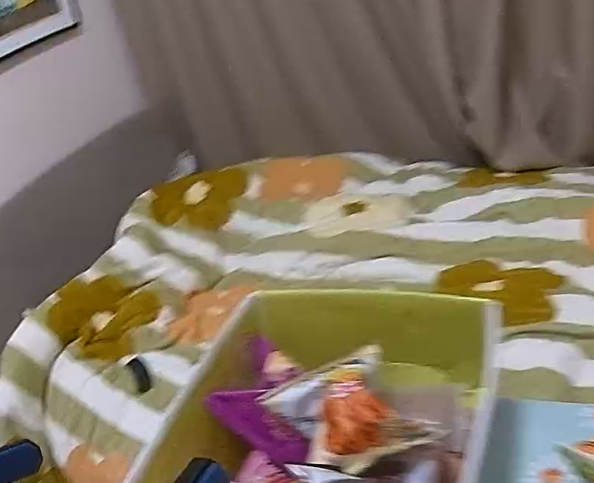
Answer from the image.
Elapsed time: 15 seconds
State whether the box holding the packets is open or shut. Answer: Open
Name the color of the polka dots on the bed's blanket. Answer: It has stripes and flowers, not polka dots.
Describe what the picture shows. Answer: An open yellow-green box of colorful packets sits in front of a bed with a striped, flowered blanket, with a grayish-brown curtain behind it.
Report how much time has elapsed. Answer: 15 seconds have elapsed.
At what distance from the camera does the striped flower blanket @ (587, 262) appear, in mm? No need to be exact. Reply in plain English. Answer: The z-distance from the camera to the striped flower blanket @ (587, 262) is 800 mm.
